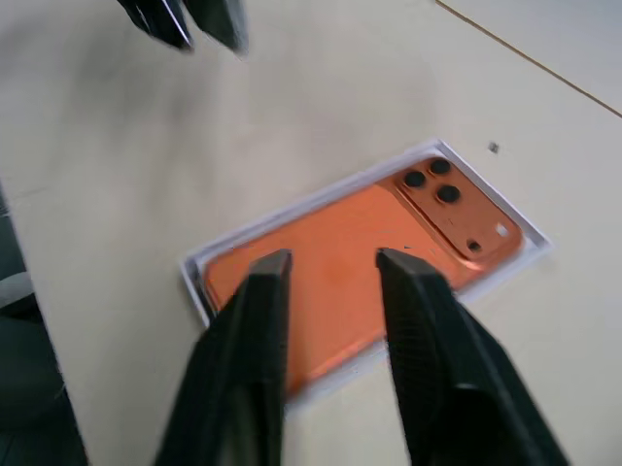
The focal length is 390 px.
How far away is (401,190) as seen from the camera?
22.3 centimetres

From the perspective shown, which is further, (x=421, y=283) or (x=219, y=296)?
(x=219, y=296)

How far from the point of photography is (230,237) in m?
0.217

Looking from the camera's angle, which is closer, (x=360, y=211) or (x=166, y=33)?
(x=166, y=33)

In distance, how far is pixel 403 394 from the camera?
0.076 metres

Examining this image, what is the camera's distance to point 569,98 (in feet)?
0.947

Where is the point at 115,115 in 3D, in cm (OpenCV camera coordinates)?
(-13.7, -8.2, 26.6)

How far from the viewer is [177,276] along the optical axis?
0.202m

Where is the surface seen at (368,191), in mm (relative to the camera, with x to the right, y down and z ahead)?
(35, -23, 221)

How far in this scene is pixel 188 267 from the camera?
0.204 meters

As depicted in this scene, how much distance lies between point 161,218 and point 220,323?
170 mm

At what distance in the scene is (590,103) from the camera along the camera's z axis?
0.934 ft

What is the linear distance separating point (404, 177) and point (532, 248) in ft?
0.264

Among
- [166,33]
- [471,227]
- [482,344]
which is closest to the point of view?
[482,344]

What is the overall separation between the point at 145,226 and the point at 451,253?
17.2cm

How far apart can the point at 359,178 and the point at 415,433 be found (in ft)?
0.621

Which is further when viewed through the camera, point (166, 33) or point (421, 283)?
point (166, 33)

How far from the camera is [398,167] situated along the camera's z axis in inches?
9.83

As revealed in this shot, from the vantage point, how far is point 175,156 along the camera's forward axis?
0.247 m

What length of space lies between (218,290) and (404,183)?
0.402ft

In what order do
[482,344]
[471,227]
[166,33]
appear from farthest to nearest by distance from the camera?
[471,227], [166,33], [482,344]

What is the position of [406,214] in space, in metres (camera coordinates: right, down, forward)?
(0.055, -0.010, 0.215)

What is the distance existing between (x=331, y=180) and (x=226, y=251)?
8.6 centimetres
